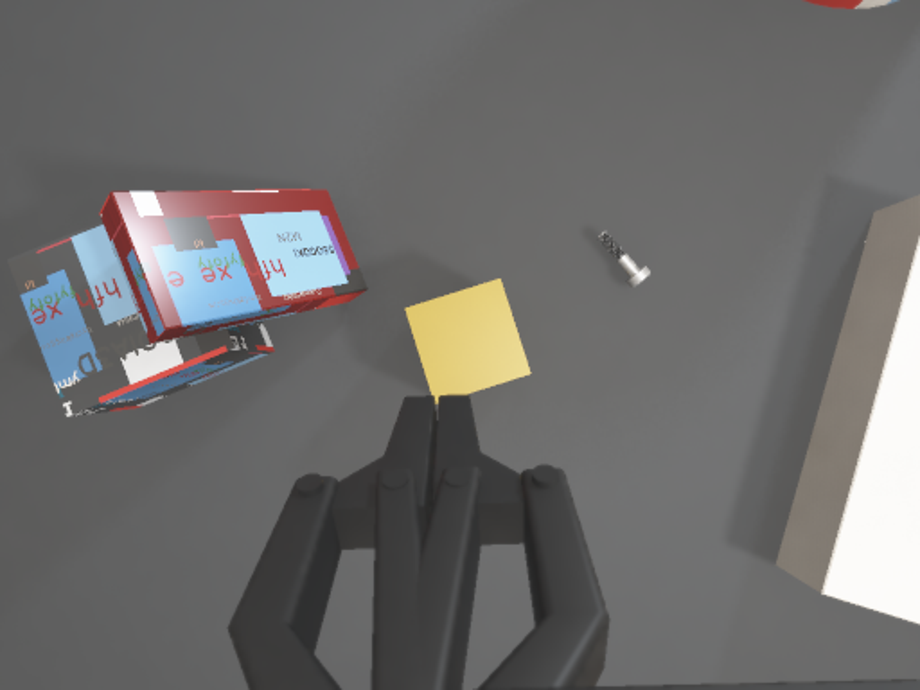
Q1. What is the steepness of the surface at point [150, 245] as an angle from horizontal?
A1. 48 deg

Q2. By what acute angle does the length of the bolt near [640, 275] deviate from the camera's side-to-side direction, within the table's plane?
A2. 49 deg

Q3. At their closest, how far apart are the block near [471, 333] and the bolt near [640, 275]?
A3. 45 mm

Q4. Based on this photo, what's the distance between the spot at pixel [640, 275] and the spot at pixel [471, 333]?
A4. 73 mm

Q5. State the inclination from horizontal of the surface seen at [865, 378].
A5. 90 deg

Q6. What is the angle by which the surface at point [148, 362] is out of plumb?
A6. 90 deg

